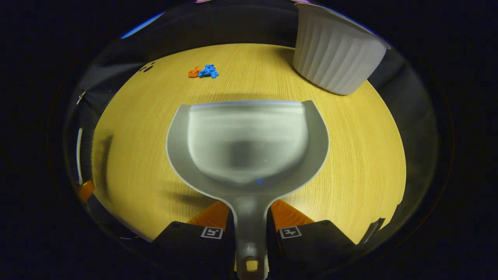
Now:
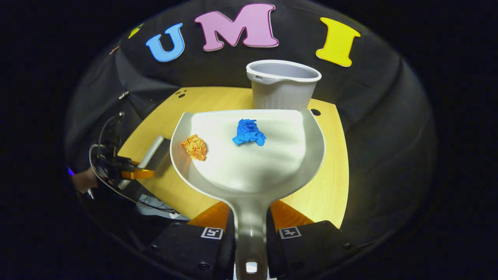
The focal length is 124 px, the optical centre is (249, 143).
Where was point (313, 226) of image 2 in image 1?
on the gripper
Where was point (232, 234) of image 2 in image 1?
on the gripper
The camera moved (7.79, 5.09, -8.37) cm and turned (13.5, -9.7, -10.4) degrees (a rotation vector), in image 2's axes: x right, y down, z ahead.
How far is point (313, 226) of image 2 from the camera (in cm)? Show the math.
In image 1: it moves with the camera, so can't triangulate
Depth ≈ 6.1 cm
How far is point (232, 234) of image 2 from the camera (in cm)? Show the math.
In image 1: it moves with the camera, so can't triangulate
Depth ≈ 6.6 cm
